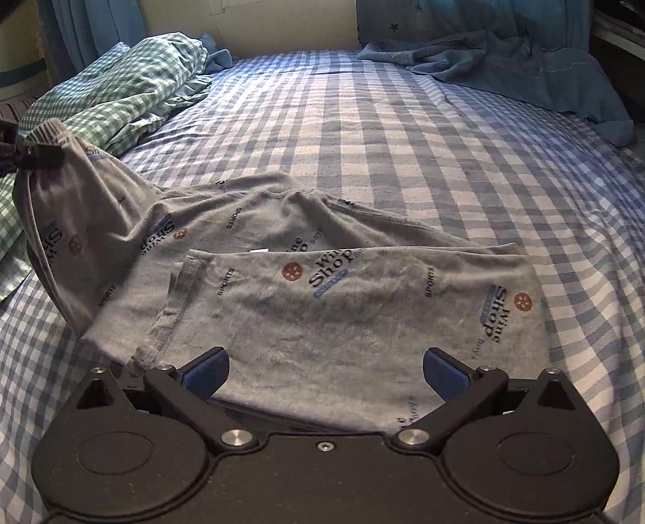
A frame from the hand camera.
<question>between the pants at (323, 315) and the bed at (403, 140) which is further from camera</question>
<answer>The bed is the more distant one.</answer>
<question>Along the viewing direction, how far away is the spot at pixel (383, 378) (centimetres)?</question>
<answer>It's roughly 19.2 cm from the lens.</answer>
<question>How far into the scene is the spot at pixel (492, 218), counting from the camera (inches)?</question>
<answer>Close to 11.5 in.</answer>
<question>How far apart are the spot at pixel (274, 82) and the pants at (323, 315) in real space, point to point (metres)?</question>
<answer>My estimate is 0.664 m.</answer>
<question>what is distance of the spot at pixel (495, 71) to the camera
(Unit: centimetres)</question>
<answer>The camera is 64.2 cm from the spot at pixel (495, 71).</answer>
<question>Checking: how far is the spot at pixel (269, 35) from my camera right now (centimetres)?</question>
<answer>82.0 cm, roughly.</answer>
